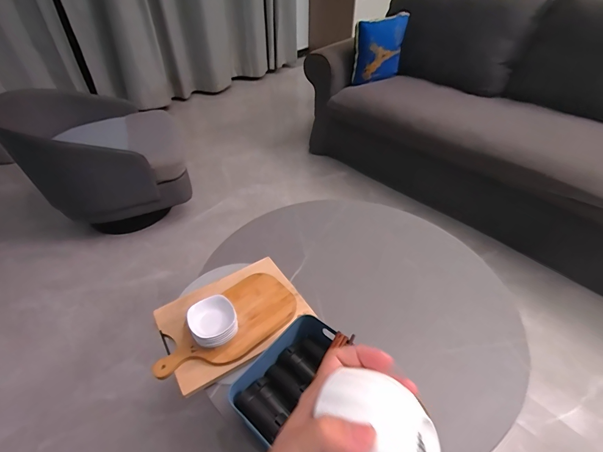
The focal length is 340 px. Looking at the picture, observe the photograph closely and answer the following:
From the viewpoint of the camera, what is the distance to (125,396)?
1114 millimetres

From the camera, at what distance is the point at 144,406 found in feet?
3.626

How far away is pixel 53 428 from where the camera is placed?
104.1cm

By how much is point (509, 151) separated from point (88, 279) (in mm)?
1828

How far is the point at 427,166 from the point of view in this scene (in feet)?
5.845

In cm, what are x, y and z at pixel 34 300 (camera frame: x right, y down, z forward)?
(-115.5, 32.4, 134.0)

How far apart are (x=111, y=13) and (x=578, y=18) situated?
2.398 metres

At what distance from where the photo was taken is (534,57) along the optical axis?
1.680 metres

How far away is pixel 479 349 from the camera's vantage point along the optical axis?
77.8 centimetres

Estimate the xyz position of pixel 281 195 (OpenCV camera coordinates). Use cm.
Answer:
(-11.8, -16.5, 184.7)

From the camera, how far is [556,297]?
1.470 m

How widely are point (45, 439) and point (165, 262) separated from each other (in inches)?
29.39

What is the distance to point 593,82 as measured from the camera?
1594mm

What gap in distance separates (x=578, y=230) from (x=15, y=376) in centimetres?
212.3

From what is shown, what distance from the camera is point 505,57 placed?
1.721 metres

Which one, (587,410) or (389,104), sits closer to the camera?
(587,410)

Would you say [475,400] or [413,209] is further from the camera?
[413,209]

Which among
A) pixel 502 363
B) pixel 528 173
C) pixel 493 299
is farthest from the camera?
pixel 528 173

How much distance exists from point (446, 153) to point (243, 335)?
1.322m

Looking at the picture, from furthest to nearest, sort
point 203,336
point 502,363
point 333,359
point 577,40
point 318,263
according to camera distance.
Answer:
1. point 577,40
2. point 318,263
3. point 502,363
4. point 203,336
5. point 333,359

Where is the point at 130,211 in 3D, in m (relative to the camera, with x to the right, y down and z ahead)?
(-0.835, -0.069, 1.562)

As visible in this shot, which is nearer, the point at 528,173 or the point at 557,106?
the point at 528,173

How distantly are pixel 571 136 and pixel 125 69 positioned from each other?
2.517 meters
